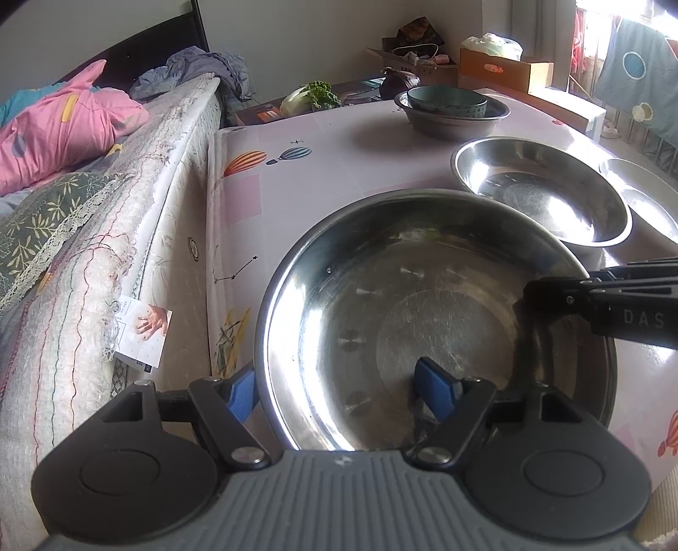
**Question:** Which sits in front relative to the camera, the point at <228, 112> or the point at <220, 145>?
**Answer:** the point at <220, 145>

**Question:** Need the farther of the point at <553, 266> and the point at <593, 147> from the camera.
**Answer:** the point at <593, 147>

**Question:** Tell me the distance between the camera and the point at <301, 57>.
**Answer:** 148.1 centimeters

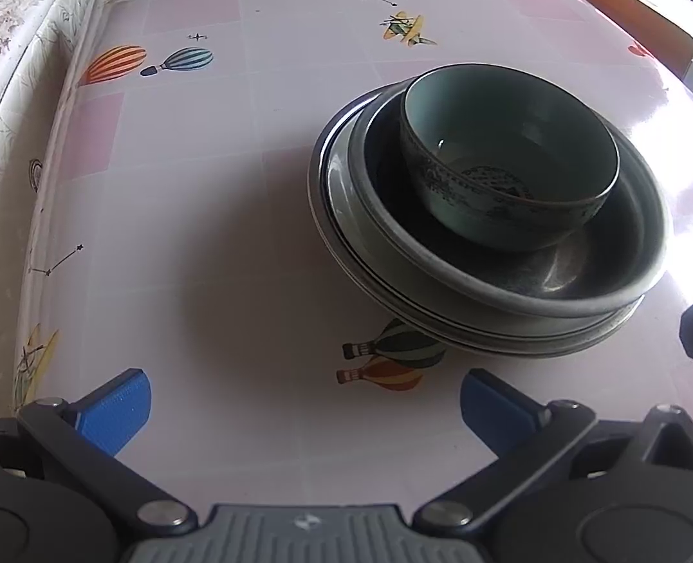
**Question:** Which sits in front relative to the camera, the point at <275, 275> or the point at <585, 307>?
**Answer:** the point at <585, 307>

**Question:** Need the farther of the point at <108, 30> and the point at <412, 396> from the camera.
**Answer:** the point at <108, 30>

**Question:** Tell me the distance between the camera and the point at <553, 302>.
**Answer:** 17.7 centimeters

